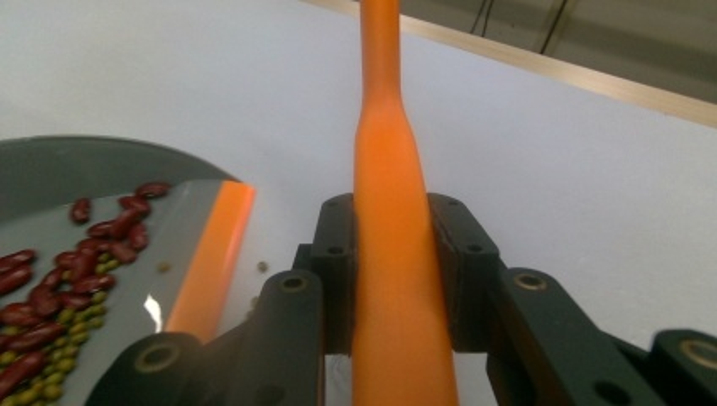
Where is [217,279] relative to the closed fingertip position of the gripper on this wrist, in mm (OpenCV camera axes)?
(-70, 27, 47)

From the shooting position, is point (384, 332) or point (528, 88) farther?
point (528, 88)

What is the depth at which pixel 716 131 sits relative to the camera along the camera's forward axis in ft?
0.923

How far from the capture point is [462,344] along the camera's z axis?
0.258 feet

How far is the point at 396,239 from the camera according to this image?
9.1cm

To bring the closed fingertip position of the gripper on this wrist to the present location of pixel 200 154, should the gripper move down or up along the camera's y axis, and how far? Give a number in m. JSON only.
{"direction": "up", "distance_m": 0.035}

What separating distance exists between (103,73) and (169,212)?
17.0 centimetres

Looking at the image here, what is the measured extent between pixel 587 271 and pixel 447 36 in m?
0.331

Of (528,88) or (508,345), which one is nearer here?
(508,345)

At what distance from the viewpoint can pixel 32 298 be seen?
0.148 meters

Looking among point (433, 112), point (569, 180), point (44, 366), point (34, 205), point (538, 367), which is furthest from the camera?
point (433, 112)

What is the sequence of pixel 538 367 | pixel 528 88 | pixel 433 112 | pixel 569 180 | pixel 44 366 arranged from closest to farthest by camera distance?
pixel 538 367, pixel 44 366, pixel 569 180, pixel 433 112, pixel 528 88

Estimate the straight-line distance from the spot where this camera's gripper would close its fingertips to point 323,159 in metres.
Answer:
0.119

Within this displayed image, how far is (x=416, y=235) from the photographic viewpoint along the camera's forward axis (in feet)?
0.301

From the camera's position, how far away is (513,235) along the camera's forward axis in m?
0.192

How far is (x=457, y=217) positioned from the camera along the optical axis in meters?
0.093

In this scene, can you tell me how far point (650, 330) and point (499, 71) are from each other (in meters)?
0.236

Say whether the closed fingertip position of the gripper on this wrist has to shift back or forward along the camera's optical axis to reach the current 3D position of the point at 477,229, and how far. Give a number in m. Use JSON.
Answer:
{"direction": "back", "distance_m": 0.027}

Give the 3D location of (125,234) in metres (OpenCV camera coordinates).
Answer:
(-0.109, 0.015, 0.172)

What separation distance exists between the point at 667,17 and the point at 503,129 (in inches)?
49.17

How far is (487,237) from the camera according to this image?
81 mm

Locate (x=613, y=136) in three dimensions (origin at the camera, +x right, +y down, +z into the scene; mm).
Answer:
(186, -48, 265)

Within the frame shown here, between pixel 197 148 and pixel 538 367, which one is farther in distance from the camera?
pixel 197 148

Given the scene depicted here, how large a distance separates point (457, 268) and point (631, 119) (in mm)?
295

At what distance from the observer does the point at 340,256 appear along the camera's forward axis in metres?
0.077

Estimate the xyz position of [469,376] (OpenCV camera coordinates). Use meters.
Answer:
(0.042, 0.065, 0.137)

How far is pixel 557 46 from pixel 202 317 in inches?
57.40
